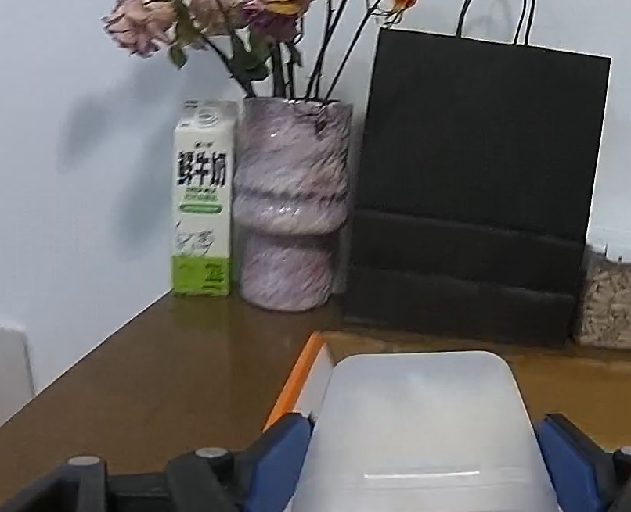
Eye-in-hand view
Q: whats closer to the camera the counter at (118, 407) or the black paper bag at (478, 180)
A. the counter
B. the black paper bag
A: A
Q: In this picture, how far from the camera is the vase at (294, 204)?
A. 34.5 cm
B. 64.6 cm
C. 226.9 cm
D. 121.1 cm
A: B
Q: Which of these is closer to the viewer: the milk carton at (206, 200) or the cardboard box at (306, 360)?
A. the milk carton
B. the cardboard box
A: B
Q: Camera-wise, the surface at (139, 495) or the surface at (124, 276), which is closer?
A. the surface at (139, 495)
B. the surface at (124, 276)
A: A
